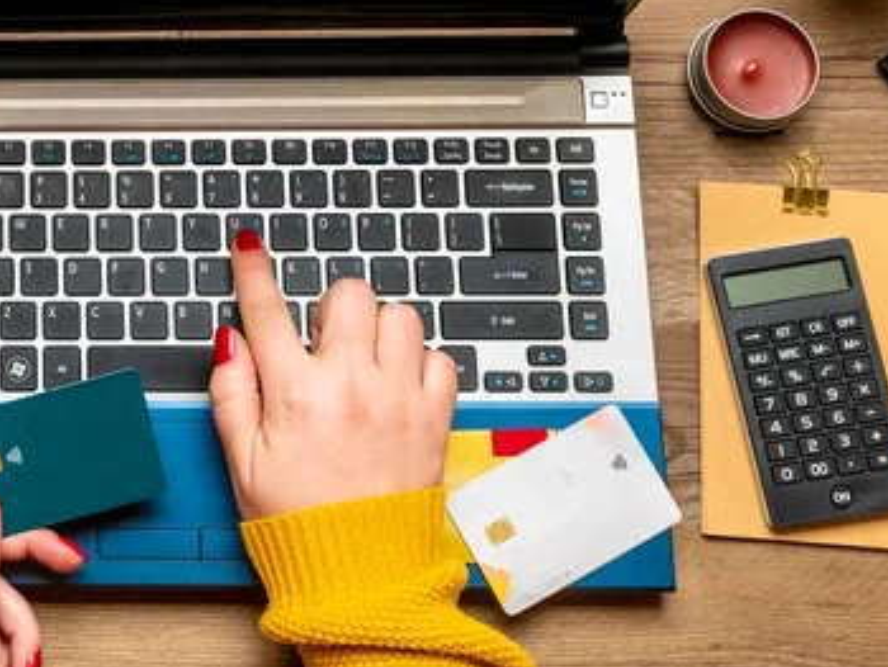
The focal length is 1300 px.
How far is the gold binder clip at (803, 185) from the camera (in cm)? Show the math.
Endpoints: (806, 149), (806, 214)
True span ≈ 4.2 cm
Apparent span = 214 − 149 = 65 px
Depth = focal length × true span ÷ apparent span = 1300 × 4.2 ÷ 65 = 84.0 cm
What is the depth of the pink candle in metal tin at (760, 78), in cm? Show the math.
Endpoints: (685, 70), (820, 70)
True span ≈ 8.6 cm
Apparent span = 820 − 685 = 135 px
Depth = focal length × true span ÷ apparent span = 1300 × 8.6 ÷ 135 = 82.8 cm
